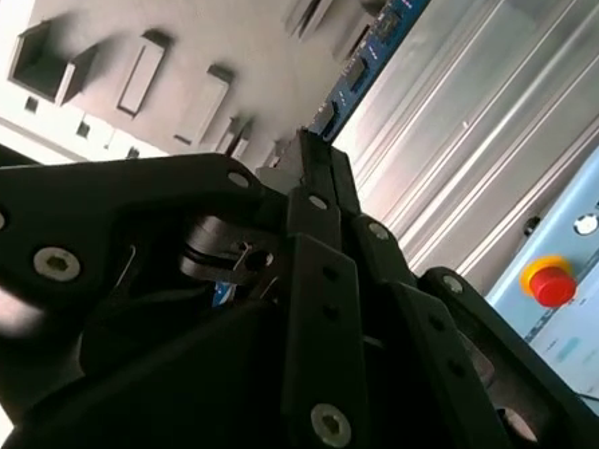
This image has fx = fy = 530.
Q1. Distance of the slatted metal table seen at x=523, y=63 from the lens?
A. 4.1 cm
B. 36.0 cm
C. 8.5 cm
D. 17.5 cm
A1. B

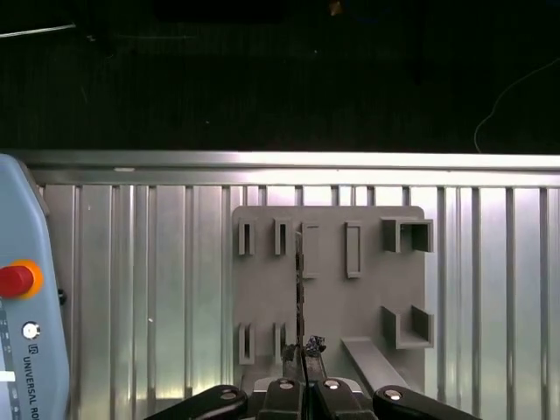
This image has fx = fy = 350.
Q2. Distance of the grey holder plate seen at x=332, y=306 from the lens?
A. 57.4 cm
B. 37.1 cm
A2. B

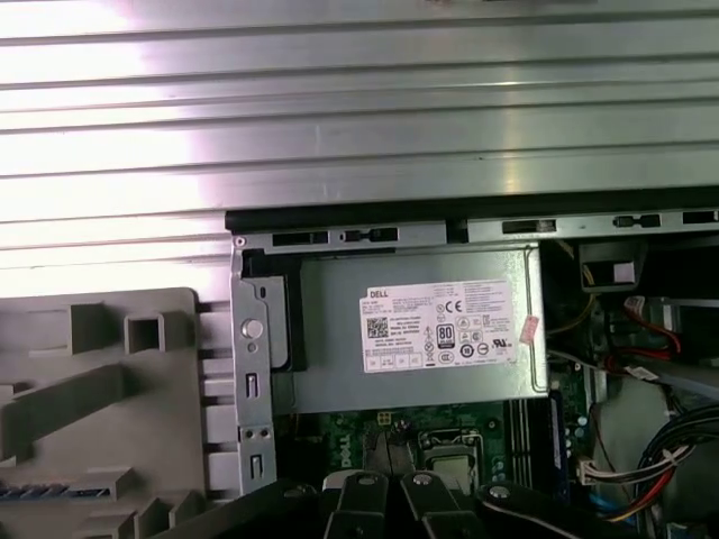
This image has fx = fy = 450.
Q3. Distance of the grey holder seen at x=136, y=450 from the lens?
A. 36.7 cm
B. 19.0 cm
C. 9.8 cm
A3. A

